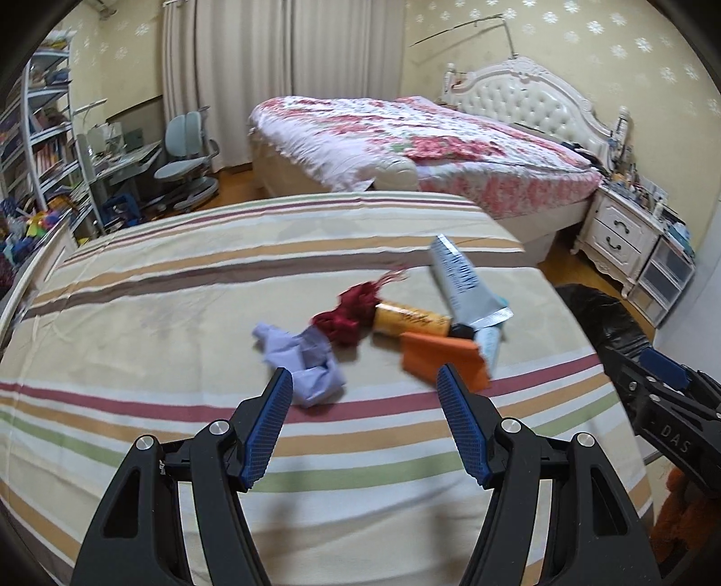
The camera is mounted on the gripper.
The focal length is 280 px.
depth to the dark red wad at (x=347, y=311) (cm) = 18.4
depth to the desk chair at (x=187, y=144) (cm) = 162.9
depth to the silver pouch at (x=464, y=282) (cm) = 20.6
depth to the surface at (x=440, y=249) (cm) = 22.7
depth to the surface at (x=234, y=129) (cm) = 200.8
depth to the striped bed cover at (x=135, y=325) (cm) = 18.9
